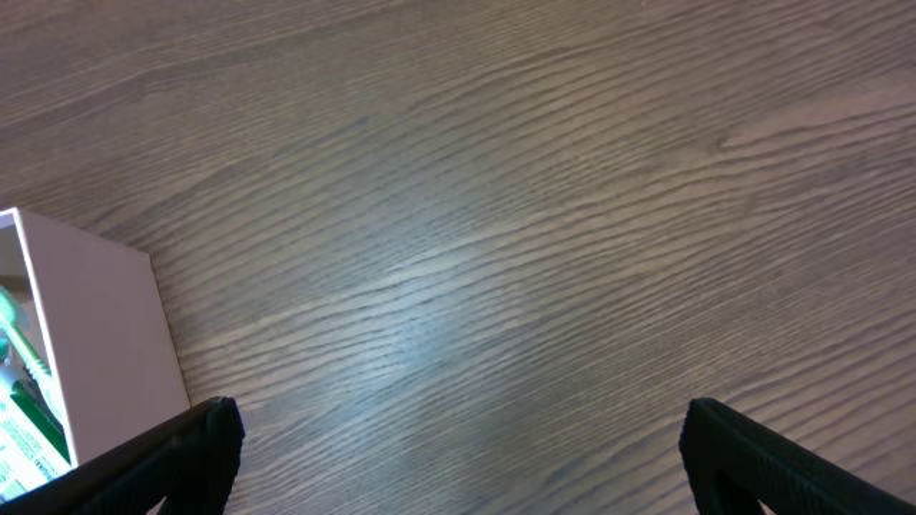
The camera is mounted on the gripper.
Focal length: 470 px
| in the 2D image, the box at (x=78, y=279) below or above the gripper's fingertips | above |
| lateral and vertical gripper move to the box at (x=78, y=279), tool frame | left: 20 cm, down: 4 cm |
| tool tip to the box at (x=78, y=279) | 26 cm |
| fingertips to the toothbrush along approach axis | 14 cm |
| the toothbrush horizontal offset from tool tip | left: 25 cm |
